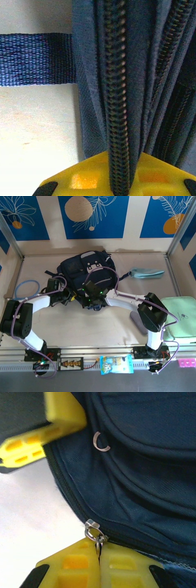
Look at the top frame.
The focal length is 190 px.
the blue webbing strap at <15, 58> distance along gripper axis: 1.3 centimetres.
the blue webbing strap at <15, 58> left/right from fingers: Left 4.7 centimetres.
